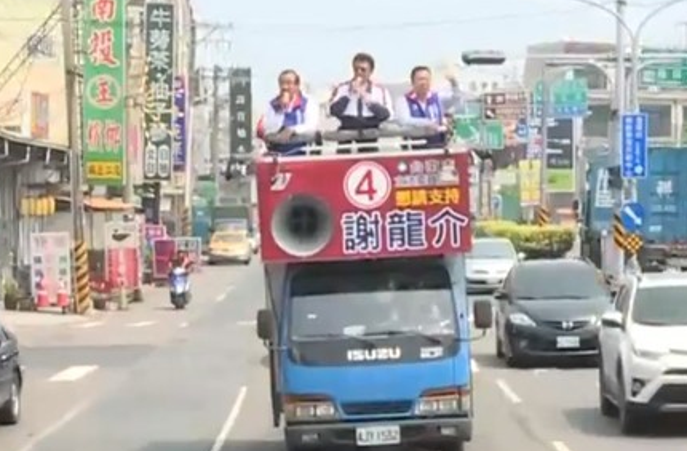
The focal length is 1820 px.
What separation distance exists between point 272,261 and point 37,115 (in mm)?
53284

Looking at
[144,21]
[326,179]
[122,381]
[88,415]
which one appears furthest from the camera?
[144,21]

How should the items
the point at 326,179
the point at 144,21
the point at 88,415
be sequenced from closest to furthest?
1. the point at 326,179
2. the point at 88,415
3. the point at 144,21

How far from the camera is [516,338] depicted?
27055 millimetres

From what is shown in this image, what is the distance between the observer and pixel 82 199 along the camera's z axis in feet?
156

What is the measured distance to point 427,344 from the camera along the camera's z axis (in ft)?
49.1

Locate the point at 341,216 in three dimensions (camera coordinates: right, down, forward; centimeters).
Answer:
(-2, -7, 1499)

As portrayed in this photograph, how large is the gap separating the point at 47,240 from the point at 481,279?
11.0 meters

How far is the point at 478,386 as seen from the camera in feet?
80.9

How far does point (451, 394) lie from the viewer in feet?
48.8

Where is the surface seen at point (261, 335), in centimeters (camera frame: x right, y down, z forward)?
(-71, 95, 1571)

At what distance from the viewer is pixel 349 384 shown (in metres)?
14.9

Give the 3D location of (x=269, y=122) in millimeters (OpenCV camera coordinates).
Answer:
(-634, -880, 15549)

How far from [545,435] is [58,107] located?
5487 centimetres

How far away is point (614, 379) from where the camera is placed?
18803mm

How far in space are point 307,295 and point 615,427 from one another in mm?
4907

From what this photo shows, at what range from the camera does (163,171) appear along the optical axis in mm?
70527

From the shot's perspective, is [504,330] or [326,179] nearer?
[326,179]

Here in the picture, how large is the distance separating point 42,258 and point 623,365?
29254mm

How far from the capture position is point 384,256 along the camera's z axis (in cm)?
1516

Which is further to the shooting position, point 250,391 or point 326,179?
point 250,391

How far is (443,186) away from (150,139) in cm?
5500
